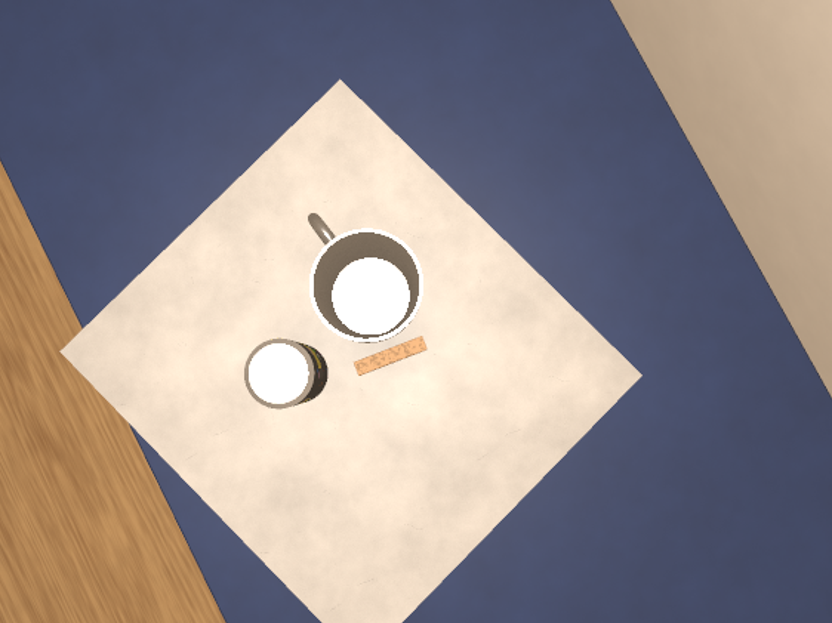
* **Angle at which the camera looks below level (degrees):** 86
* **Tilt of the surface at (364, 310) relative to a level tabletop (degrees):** 0
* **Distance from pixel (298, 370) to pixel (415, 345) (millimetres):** 140
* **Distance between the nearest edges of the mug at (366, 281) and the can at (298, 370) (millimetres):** 23
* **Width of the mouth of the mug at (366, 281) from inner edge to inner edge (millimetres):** 85
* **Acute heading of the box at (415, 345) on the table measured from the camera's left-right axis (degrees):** 21
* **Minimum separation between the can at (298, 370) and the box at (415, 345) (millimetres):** 25
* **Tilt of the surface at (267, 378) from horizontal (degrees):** 0
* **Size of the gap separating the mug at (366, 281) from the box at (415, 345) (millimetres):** 9
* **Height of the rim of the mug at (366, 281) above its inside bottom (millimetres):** 102
